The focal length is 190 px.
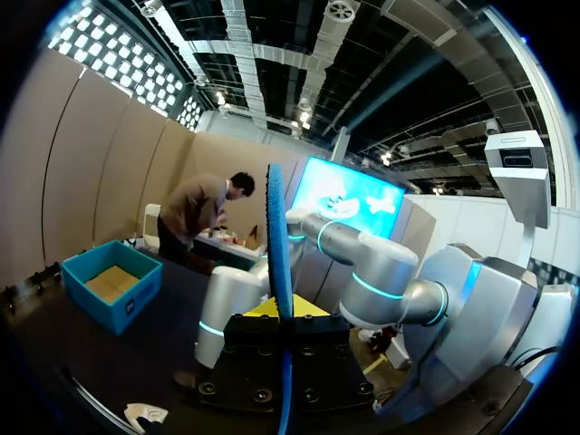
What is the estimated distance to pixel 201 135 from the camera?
2.424 m

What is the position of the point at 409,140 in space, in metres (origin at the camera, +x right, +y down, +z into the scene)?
(3.693, -2.483, 4.630)

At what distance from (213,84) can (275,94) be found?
7.341 ft

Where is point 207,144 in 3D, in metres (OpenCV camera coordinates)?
(-1.166, -1.113, 2.416)

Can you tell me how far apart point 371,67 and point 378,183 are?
339.5cm

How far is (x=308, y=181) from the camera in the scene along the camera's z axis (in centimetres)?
191.0

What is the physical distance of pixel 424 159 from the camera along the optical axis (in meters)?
5.208

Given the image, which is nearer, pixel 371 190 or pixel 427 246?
pixel 371 190

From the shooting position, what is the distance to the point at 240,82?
4717 mm

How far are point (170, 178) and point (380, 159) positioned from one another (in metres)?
6.966

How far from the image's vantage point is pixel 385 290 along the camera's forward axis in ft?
0.990

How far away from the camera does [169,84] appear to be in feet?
12.955

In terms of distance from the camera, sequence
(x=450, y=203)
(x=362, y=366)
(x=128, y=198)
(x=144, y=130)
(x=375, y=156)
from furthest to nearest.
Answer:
(x=375, y=156) → (x=450, y=203) → (x=128, y=198) → (x=144, y=130) → (x=362, y=366)

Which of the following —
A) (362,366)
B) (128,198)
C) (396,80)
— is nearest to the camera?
(362,366)

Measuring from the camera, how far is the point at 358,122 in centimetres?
463.5

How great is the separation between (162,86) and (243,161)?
4786mm

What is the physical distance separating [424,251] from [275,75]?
17.552 feet

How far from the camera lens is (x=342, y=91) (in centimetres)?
415.5

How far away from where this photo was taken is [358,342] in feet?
6.389

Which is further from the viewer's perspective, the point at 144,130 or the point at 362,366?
the point at 144,130

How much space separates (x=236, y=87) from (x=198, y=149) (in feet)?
13.922

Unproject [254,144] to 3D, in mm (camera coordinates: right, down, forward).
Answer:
(-442, -1004, 2314)

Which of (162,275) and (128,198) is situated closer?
(162,275)
